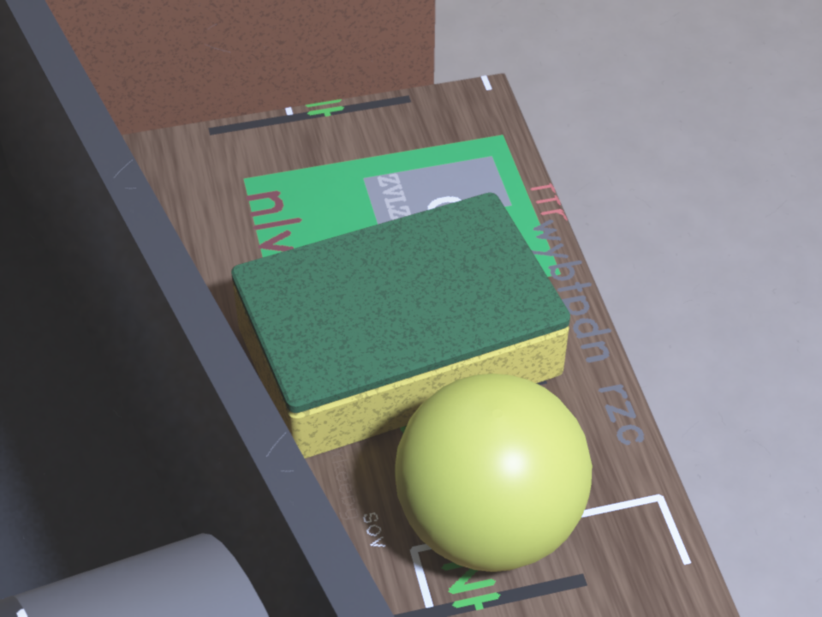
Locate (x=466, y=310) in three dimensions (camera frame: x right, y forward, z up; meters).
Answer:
(0.020, 0.547, -0.001)

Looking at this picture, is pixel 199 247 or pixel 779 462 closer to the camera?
pixel 199 247

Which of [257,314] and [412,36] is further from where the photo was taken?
[412,36]

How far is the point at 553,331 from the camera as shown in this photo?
1.793 ft

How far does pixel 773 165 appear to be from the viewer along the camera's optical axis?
72.27 inches

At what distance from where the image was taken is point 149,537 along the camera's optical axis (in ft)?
1.712

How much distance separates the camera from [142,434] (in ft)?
1.758

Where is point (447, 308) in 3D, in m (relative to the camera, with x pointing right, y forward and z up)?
(0.013, 0.548, 0.000)

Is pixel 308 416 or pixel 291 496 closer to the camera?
pixel 291 496

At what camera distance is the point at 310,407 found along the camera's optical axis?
523 millimetres

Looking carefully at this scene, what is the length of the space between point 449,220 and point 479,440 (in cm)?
12.8

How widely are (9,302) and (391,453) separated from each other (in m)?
0.169

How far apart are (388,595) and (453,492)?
5.8 cm

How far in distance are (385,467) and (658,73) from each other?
148.8cm

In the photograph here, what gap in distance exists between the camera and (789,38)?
199.3 cm

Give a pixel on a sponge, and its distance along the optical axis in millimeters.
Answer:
(396, 319), 545 millimeters

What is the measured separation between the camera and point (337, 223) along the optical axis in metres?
0.625

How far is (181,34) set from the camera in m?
0.833
